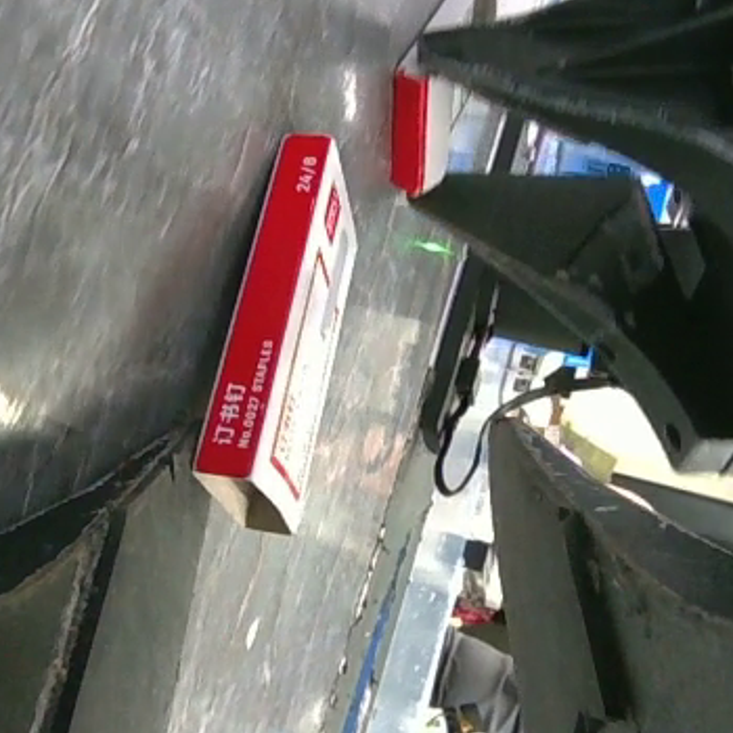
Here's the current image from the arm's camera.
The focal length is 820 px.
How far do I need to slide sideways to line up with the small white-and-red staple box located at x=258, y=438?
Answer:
left 0.012 metres
